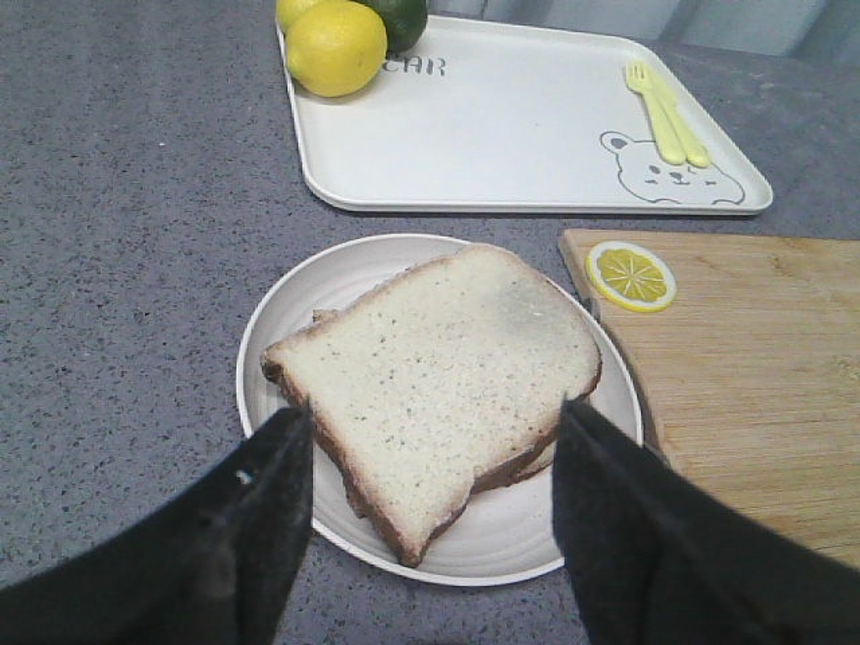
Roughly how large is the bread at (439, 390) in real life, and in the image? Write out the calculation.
Physical span: about 13.8 cm
Opposite edges: (334, 461), (570, 303)
Span in pixels = sqrt((570 - 334)^2 + (461 - 303)^2) = 284 px
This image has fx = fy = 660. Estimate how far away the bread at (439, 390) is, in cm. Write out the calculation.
Depth = focal length * physical span / span in pixels = 660 * 13.8 / 284 = 32.1 cm
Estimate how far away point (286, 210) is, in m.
0.42
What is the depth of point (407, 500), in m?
0.26
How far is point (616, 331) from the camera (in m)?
0.39
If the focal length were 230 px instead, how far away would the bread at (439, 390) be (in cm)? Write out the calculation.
Depth = focal length * physical span / span in pixels = 230 * 13.8 / 284 = 11.2 cm
